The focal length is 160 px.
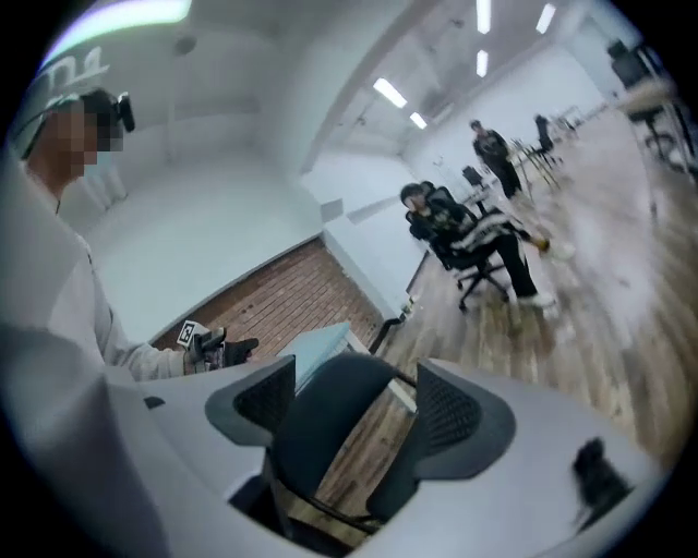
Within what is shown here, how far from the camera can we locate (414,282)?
2.684 meters

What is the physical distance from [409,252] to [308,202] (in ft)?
6.864

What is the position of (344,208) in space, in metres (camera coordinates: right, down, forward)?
(-0.130, -0.973, 2.228)

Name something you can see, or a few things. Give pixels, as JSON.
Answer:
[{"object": "backrest", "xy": [317, 420]}]

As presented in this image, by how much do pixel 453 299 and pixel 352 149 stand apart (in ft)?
12.920

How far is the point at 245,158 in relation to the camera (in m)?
1.595

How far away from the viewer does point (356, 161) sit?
3.155 meters

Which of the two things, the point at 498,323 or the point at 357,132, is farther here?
the point at 357,132

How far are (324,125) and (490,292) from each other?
2202mm

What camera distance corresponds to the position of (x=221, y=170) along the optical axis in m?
1.356

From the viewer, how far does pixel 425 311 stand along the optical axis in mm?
1759

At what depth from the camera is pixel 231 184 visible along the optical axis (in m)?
1.378

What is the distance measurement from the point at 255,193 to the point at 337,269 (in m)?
1.261

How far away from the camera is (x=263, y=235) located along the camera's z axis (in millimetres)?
1403

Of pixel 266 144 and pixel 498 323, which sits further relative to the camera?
pixel 266 144

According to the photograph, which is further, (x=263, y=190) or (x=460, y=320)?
(x=263, y=190)

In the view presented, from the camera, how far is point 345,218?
6.716 ft

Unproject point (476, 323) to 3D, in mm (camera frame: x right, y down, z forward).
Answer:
(952, 357, 1082)
